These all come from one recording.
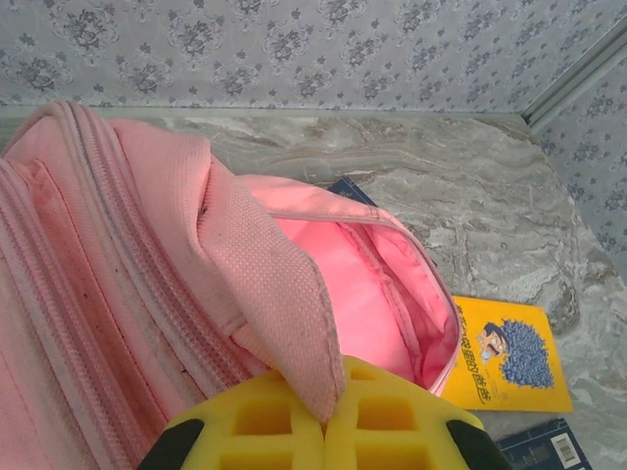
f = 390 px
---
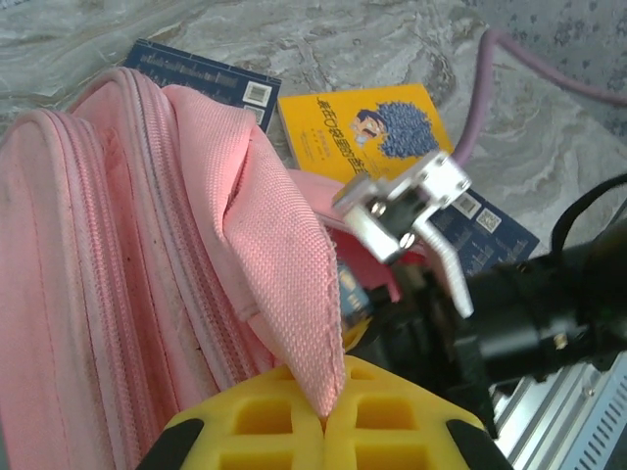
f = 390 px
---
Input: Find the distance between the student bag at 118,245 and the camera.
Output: 110 millimetres
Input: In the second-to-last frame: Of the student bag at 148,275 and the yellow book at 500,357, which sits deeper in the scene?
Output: The yellow book
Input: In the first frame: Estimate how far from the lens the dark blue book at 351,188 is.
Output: 554 millimetres
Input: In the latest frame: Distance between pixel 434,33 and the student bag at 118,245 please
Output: 634 millimetres
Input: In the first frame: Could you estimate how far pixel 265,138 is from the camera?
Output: 555 millimetres
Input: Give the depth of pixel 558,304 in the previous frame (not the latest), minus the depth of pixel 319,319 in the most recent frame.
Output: 523 millimetres
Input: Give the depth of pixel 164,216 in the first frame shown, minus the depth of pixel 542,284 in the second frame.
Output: -94 millimetres
